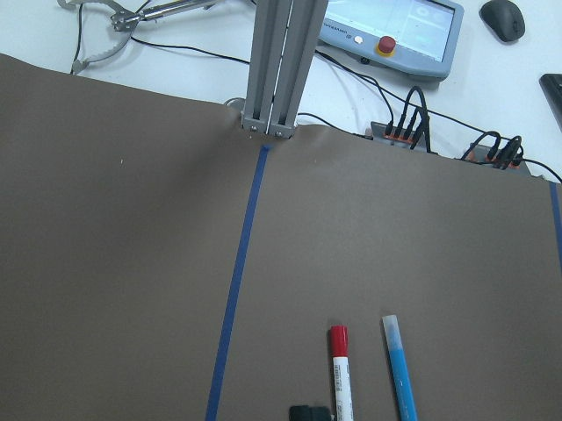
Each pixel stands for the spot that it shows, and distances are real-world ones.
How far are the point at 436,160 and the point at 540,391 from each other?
0.979 feet

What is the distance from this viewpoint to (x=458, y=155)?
2.302ft

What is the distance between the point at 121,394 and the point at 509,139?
0.72 meters

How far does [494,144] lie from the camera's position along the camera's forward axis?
680mm

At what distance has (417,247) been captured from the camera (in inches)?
19.44

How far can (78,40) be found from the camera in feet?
2.25

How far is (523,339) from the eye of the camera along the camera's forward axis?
464 mm

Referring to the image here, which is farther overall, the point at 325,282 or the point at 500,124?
the point at 500,124

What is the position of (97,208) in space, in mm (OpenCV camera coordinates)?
(-206, -4, 456)

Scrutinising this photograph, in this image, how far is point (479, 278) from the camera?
1.603ft

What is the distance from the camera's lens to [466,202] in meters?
0.53

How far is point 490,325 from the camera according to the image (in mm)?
465

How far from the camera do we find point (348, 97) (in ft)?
2.36

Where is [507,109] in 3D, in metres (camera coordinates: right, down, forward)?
(0.427, -0.195, 0.768)

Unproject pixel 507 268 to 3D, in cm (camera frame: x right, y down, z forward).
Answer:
(27.9, 7.0, 50.0)

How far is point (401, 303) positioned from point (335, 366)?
10.8 cm

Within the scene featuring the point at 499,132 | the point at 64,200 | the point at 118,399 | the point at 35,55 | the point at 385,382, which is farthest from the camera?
the point at 499,132

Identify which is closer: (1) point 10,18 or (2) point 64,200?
(2) point 64,200

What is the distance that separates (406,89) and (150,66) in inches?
17.83

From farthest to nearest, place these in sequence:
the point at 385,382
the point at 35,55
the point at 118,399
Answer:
the point at 35,55 → the point at 385,382 → the point at 118,399

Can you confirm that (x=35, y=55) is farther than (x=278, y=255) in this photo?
Yes

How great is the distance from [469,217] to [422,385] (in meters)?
0.22

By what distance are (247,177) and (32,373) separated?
11.70 inches
